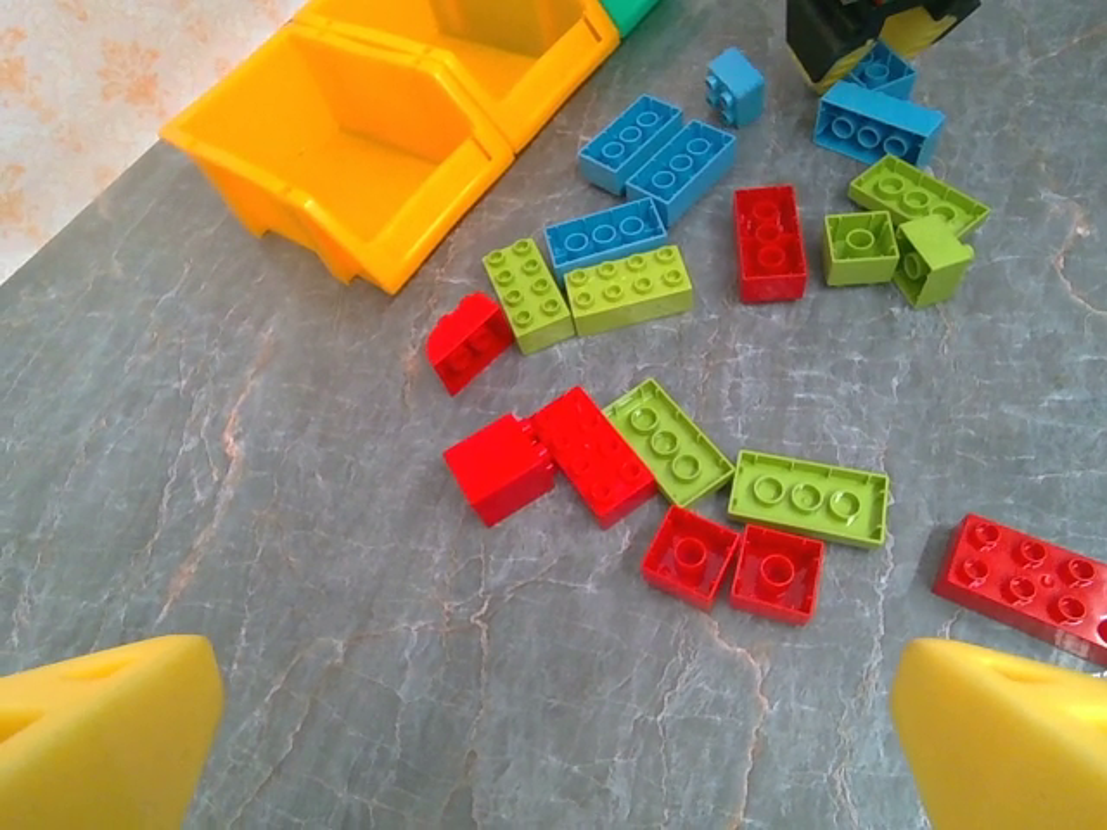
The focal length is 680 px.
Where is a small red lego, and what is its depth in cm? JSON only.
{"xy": [471, 336], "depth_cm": 35.4}
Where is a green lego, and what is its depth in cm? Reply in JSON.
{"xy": [808, 497], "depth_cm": 30.1}
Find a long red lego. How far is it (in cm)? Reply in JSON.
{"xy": [1021, 580], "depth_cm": 25.8}
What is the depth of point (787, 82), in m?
0.44
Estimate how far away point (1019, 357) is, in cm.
32.1
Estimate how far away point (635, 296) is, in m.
0.36
